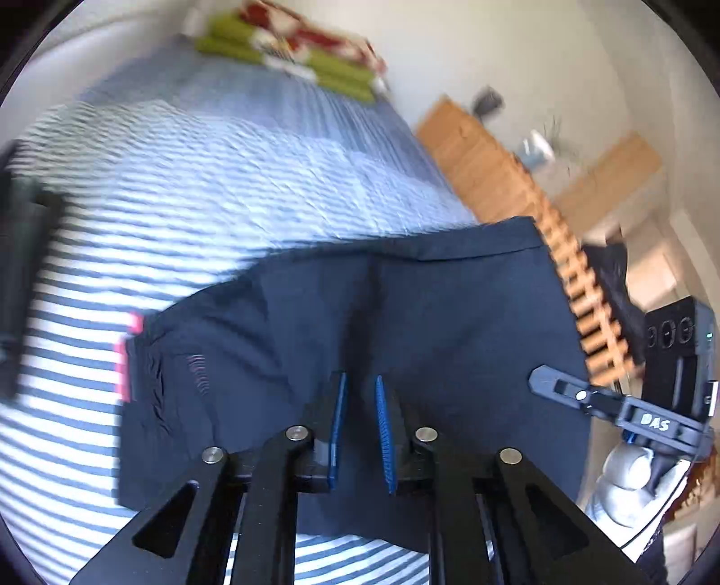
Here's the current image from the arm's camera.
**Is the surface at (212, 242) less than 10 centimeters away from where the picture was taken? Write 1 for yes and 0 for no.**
0

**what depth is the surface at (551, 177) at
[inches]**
Roughly 33.0 inches.

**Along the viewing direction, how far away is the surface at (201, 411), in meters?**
Roughly 0.212 meters.

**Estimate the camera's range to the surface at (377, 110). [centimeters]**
Roughly 108.2 centimeters.

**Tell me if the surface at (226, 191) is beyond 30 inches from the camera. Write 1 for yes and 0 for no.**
0

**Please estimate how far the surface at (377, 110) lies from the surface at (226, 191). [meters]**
Roughly 1.083 meters.

